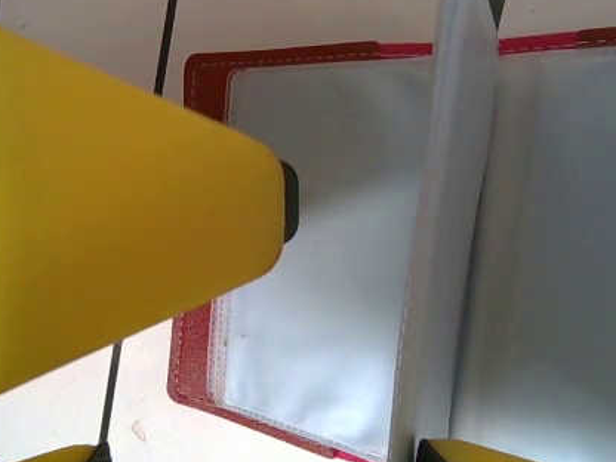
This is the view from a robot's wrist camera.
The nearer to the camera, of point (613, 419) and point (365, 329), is point (613, 419).
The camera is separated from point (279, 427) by 16.2 centimeters.
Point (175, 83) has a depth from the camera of 18.4 centimeters.
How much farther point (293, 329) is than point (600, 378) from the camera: 3.5 centimeters.
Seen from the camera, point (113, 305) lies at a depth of 5.9 centimeters.
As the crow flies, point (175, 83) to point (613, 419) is 14.8 centimeters.
